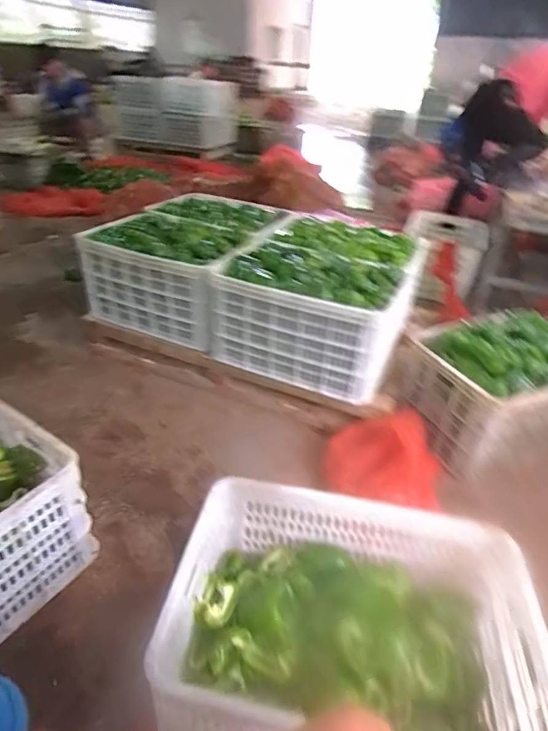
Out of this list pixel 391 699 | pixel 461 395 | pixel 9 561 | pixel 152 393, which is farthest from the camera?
pixel 152 393

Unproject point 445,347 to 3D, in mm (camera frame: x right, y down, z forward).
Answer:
(477, -51, 1274)

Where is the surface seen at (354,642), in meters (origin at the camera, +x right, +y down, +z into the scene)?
(0.120, 0.413, 0.681)

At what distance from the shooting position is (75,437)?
1.294m

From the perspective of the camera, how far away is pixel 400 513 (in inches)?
32.23

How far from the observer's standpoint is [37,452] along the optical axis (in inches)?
36.49

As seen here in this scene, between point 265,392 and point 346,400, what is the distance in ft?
0.799

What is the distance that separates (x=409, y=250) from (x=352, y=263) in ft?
0.903

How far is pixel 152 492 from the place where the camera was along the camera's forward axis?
3.751 feet

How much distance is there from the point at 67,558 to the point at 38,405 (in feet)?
1.809

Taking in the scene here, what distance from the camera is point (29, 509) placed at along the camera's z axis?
77.0 cm

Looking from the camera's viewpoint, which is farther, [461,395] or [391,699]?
[461,395]

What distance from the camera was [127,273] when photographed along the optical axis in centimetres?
135.6

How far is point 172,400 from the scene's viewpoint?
1.504 metres

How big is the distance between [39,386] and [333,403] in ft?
3.098

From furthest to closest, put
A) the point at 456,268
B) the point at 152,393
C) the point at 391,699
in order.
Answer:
the point at 456,268, the point at 152,393, the point at 391,699

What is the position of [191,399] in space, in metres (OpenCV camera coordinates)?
(-0.271, 0.112, 1.495)

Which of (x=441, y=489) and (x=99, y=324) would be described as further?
(x=99, y=324)

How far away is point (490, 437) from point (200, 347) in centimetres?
85.1

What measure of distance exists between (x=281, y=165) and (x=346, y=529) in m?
2.379

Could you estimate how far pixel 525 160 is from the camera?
2.410 meters

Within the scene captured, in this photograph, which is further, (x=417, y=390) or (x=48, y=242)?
(x=48, y=242)

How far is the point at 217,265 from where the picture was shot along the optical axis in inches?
50.77
